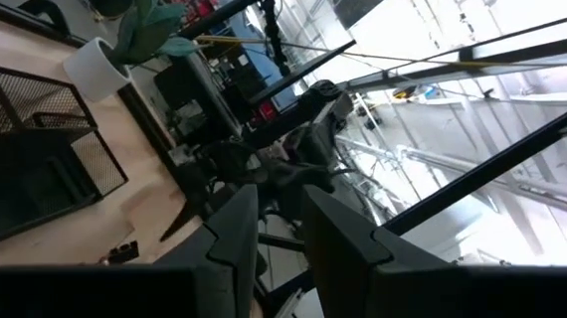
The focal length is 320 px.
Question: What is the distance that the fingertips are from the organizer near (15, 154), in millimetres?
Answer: 278 millimetres.

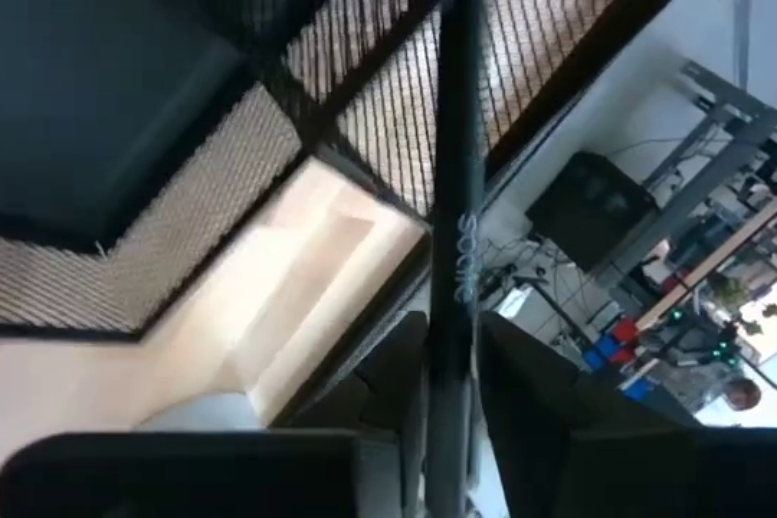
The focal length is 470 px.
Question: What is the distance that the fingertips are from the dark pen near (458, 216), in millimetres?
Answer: 34 millimetres.

